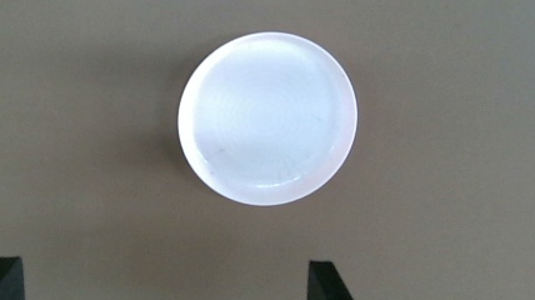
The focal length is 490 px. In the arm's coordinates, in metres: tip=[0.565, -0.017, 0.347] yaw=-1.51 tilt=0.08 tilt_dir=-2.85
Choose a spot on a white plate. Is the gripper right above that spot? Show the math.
White plate: at (269, 105)
Where the gripper would land: (181, 92)
Offset right in the image ≈ 0.090 m
Offset up in the image ≈ -0.018 m
Image right, in the arm's axes = (cos(yaw), sin(yaw)) = (cos(-1.51), sin(-1.51)) = (0.061, -0.998)
Image up, in the arm's axes = (-sin(yaw), cos(yaw)) = (0.998, 0.061)
Move = offset right × image right + offset up × image up = 0.090 × (0.061, -0.998) + (-0.018) × (0.998, 0.061) = (-0.012, -0.091) m
New position = tip + move = (0.565, -0.017) + (-0.012, -0.091) = (0.553, -0.108) m
Distance to move = √((-0.012)² + (-0.091)²) = 0.092 m
Lined up (within 0.02 m)? 0.092 ≥ 0.02, so no
